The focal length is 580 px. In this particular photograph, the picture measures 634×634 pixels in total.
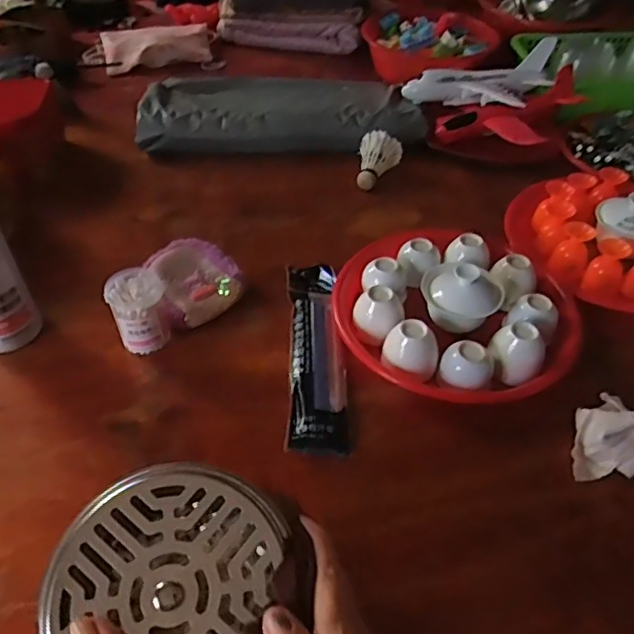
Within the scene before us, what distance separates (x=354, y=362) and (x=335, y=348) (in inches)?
1.09

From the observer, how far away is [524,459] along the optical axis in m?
0.52

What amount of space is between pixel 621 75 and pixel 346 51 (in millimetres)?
495

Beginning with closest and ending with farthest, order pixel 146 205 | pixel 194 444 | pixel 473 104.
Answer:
pixel 194 444 < pixel 146 205 < pixel 473 104

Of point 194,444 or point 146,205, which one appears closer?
point 194,444

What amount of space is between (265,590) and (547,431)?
31.8cm

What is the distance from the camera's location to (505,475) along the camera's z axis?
510mm

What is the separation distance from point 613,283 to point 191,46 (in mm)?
848

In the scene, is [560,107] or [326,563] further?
[560,107]

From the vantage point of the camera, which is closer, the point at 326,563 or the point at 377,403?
the point at 326,563

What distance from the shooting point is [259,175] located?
33.64 inches

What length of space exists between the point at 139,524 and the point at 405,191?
0.61m

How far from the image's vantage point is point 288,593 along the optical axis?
0.32 m

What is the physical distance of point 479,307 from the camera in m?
0.59

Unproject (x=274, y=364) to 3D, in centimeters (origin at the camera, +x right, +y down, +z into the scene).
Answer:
(-4.2, 4.8, 58.2)

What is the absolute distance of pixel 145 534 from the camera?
33.7 cm

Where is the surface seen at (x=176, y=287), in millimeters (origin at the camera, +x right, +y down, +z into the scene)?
(-153, -32, 632)

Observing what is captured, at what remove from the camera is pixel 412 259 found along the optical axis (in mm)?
661

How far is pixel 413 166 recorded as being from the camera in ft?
2.74

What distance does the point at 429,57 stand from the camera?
0.95m

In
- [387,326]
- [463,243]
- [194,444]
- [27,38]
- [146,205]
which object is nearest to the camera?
[194,444]

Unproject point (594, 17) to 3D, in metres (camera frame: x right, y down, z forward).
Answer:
(0.600, -0.647, 1.257)

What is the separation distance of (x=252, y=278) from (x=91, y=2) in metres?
0.90
